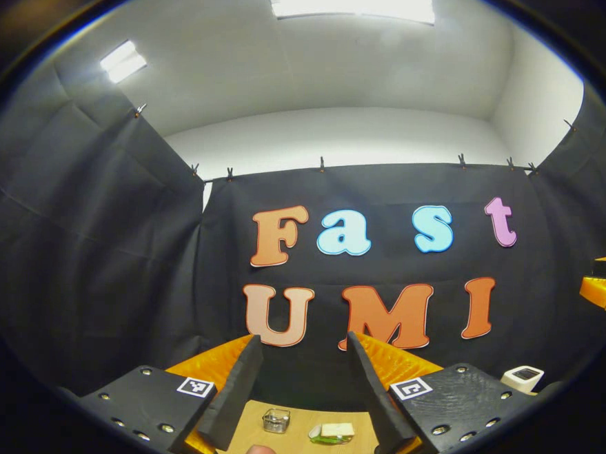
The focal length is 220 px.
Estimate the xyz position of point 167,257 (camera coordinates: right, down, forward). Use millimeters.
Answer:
(-597, 153, 830)

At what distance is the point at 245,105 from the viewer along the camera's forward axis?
2423mm

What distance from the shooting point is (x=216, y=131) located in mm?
2618

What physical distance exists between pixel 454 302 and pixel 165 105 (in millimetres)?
3704

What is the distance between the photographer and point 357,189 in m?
0.993

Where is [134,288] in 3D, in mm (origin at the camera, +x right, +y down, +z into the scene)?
(-635, 265, 624)

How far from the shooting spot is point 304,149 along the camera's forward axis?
226.9 centimetres

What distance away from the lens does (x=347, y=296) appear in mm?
808

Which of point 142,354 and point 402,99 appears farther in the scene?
point 402,99

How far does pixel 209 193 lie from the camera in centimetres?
122.2

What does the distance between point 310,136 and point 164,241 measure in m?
2.055

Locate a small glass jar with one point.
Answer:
(276, 419)

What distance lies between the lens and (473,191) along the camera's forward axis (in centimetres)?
83.2

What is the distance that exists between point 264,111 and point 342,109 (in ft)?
3.431

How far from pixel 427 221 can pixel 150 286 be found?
119.8 cm

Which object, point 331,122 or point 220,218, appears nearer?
point 220,218

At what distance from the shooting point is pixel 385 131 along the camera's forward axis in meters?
2.163
